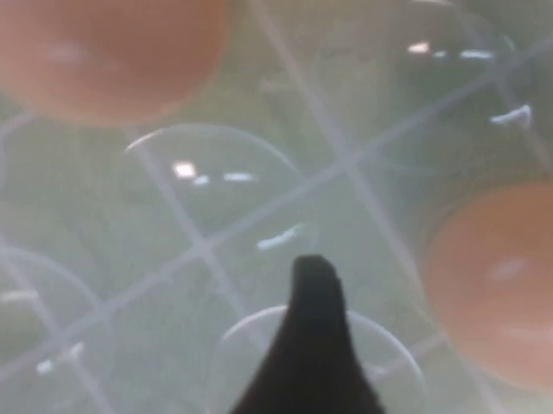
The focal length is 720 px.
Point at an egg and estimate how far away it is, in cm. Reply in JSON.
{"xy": [524, 284], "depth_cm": 14.2}
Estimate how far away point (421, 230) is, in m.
0.175
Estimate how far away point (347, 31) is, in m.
0.171
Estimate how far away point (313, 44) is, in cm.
17.1
